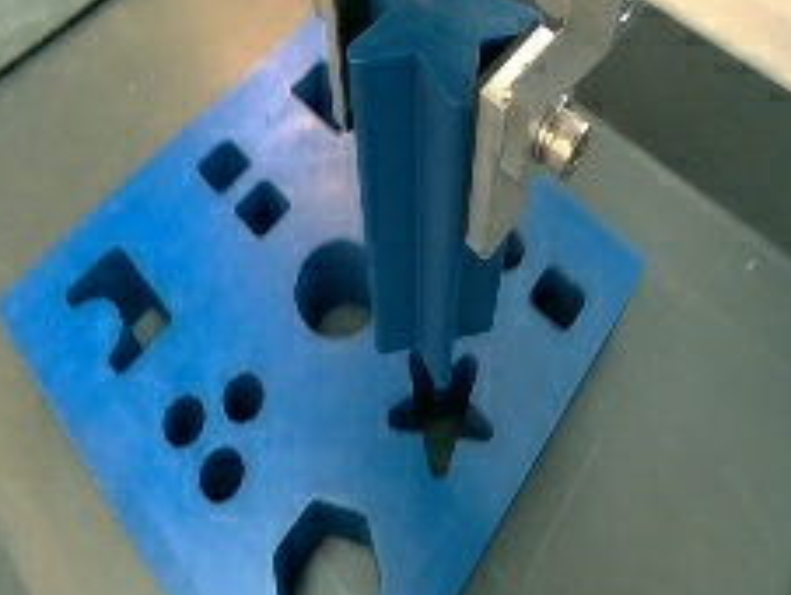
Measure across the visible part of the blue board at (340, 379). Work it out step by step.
Physical size ≈ 22.7 cm
Edges: (145, 168), (488, 538)
Size in pixels = √((488 − 145)² + (538 − 168)²) = 505 px
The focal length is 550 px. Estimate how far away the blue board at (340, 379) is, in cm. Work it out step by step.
Depth = focal length × physical size ÷ size in pixels = 550 × 22.7 ÷ 505 = 24.7 cm
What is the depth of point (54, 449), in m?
0.285
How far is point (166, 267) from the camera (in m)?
0.273
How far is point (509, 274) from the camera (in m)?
0.272
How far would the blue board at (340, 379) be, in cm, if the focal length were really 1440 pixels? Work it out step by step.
Depth = focal length × physical size ÷ size in pixels = 1440 × 22.7 ÷ 505 = 64.7 cm
